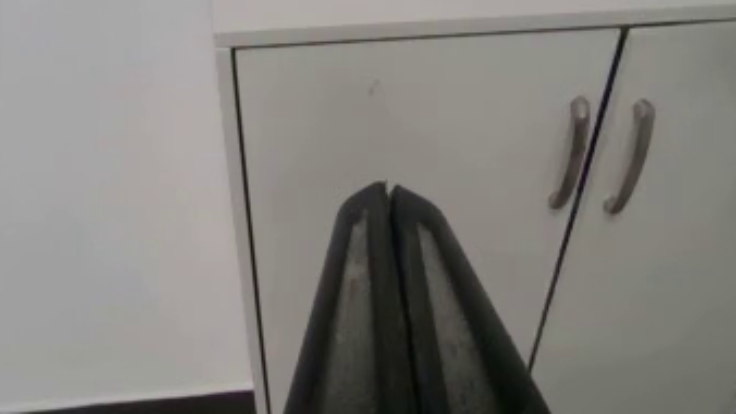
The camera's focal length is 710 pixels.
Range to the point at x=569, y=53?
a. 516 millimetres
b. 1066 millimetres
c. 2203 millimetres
a.
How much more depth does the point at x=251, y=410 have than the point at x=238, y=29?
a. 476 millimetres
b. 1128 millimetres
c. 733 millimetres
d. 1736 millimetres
c.
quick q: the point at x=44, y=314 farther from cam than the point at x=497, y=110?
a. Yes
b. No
a.
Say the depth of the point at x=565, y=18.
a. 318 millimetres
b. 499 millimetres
b.
